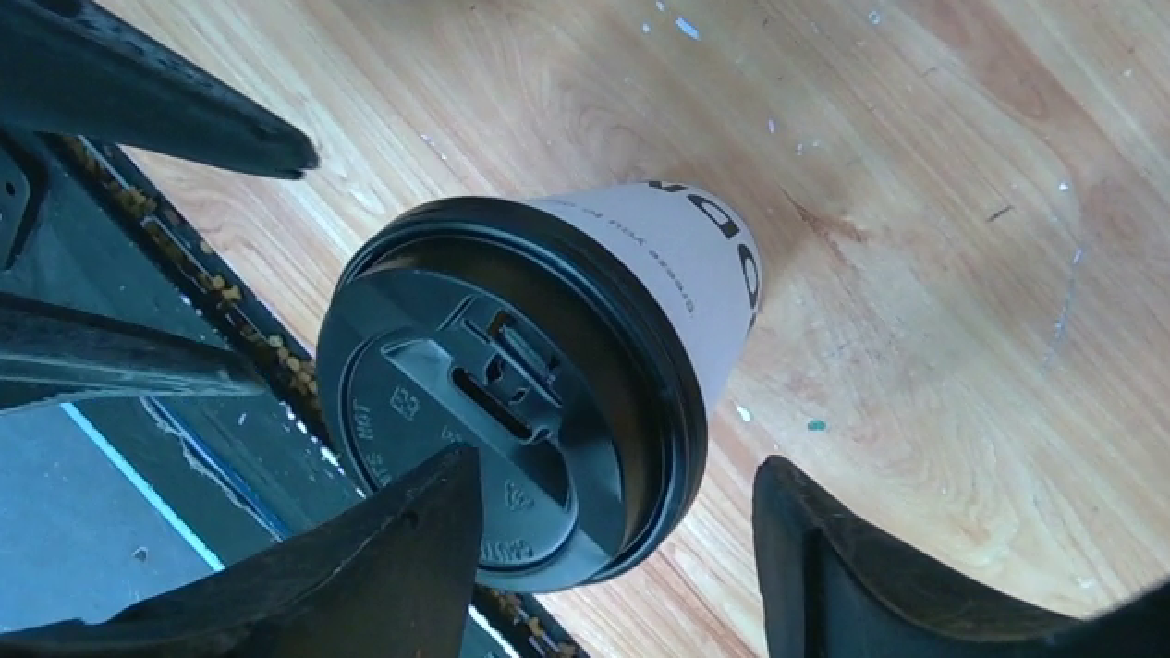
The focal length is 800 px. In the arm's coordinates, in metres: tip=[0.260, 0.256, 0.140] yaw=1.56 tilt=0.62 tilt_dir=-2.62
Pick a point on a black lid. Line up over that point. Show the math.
Black lid: pixel (499, 359)
Where the gripper would land: (614, 464)
Offset right in the image ~ -0.022 m
Offset up in the image ~ 0.019 m
Image right, in the arm's axes = (cos(yaw), sin(yaw)) = (cos(1.56), sin(1.56)) = (0.011, 1.000)
Image up, in the arm's axes = (-sin(yaw), cos(yaw)) = (-1.000, 0.011)
Move = offset right * image right + offset up * image up = -0.022 * (0.011, 1.000) + 0.019 * (-1.000, 0.011) = (-0.019, -0.022) m
Target = tip + move = (0.260, 0.256) + (-0.019, -0.022) = (0.241, 0.234) m
Distance to move = sqrt((-0.019)**2 + (-0.022)**2) = 0.029 m
Lined up before moving (within 0.02 m)? 0.029 >= 0.02, so no
